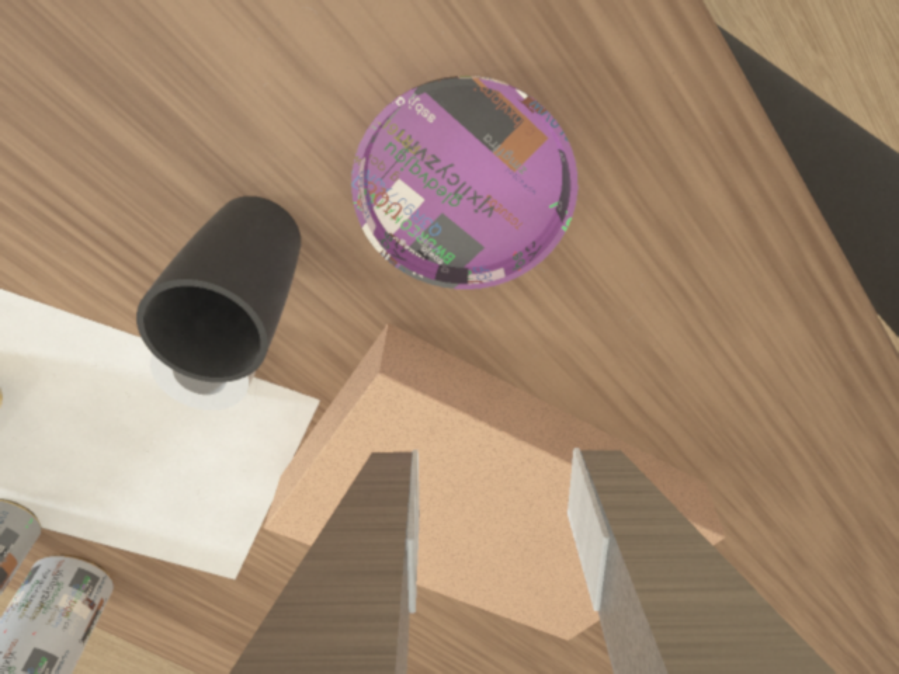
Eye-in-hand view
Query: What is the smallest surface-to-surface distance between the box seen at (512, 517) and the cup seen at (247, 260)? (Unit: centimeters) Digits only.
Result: 6
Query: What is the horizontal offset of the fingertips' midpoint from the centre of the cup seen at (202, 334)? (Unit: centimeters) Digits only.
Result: 14
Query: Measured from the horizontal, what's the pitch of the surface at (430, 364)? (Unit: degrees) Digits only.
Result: 90
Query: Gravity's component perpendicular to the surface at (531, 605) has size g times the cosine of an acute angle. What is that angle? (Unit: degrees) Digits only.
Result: 0
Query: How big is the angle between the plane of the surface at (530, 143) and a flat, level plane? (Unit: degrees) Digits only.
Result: 0
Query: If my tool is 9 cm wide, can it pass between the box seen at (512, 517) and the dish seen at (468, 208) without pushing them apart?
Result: No.
